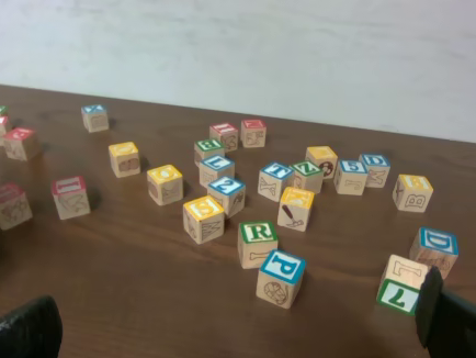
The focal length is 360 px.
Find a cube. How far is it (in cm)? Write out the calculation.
Pixel: (281, 269)
Endpoints: (271, 302), (288, 254)
Span in pixels = sqrt((288 - 271)^2 + (302 - 254)^2) = 51 px
Actual span ≈ 4.0 cm
Distance from the camera = focal length * actual span / span in pixels = 360 * 4.0 / 51 = 28.2 cm
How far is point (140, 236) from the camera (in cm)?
34.7
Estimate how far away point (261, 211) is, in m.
0.389
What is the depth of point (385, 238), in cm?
36.3
